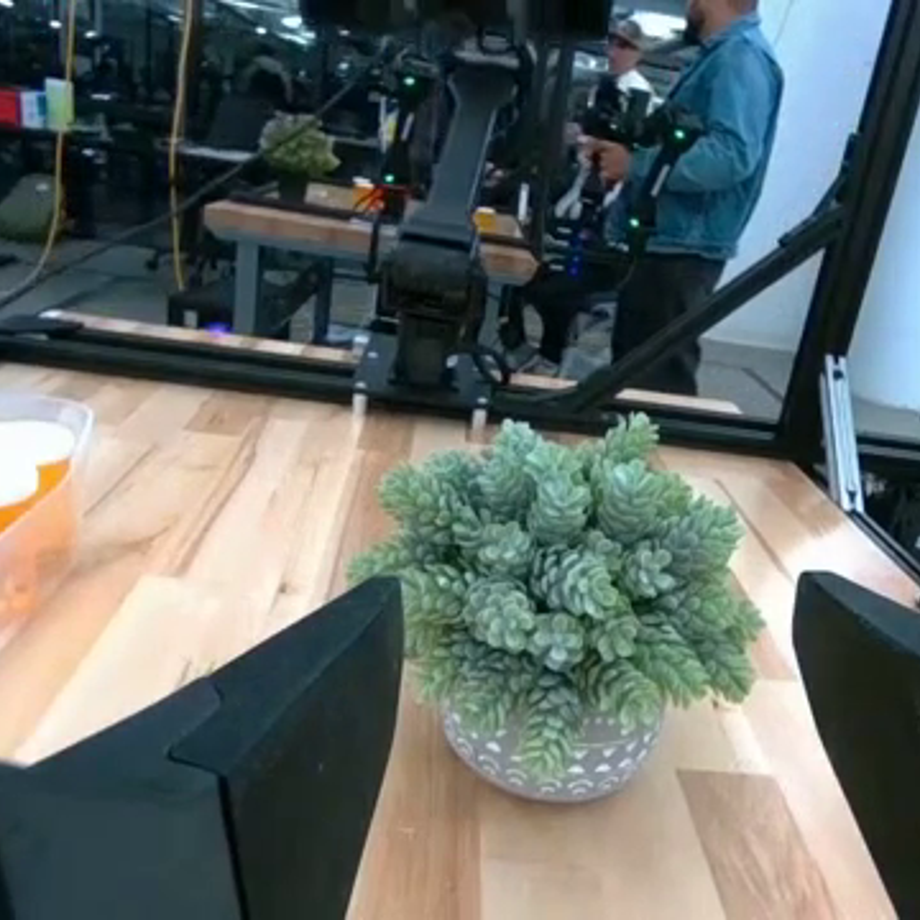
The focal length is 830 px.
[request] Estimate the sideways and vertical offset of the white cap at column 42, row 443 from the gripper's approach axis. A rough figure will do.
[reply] It's 10 in to the left and 3 in down.
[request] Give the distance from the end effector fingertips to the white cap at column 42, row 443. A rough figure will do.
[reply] Looks like 15 in.
